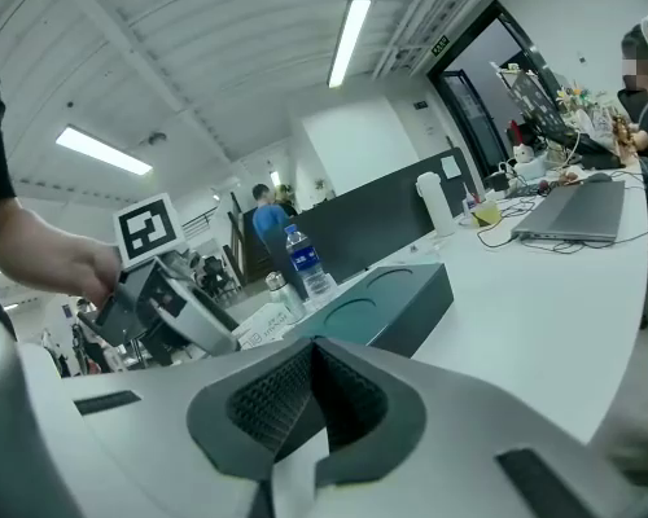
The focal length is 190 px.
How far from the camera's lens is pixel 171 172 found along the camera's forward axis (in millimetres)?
2584

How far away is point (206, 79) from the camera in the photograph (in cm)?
130.0

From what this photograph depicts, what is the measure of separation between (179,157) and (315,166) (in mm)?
2126

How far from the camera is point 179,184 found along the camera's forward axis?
3046mm

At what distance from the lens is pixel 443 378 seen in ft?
0.198

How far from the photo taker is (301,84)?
204.8cm

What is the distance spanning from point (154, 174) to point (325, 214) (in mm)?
3459

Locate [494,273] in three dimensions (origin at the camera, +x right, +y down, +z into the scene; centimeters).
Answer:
(29.9, 3.2, 28.6)

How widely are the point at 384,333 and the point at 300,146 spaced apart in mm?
3265

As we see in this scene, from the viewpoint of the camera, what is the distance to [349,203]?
1.860 ft

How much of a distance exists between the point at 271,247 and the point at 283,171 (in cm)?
365.3

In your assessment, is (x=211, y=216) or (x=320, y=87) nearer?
(x=320, y=87)

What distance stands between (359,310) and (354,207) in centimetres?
37.2

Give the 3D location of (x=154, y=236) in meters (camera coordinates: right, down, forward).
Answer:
(-0.163, -0.018, 0.151)

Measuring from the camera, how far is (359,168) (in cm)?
246.2

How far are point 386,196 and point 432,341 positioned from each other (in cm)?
46.6

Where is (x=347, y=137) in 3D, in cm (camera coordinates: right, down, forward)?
(34.4, -165.0, 237.5)

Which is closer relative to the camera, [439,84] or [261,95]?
[261,95]

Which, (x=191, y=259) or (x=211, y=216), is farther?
(x=211, y=216)

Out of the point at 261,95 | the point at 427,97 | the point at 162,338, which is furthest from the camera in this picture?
the point at 427,97

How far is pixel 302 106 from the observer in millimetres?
2227

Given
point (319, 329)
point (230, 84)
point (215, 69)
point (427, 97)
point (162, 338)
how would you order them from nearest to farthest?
point (162, 338), point (319, 329), point (215, 69), point (230, 84), point (427, 97)

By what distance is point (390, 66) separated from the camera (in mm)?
2004
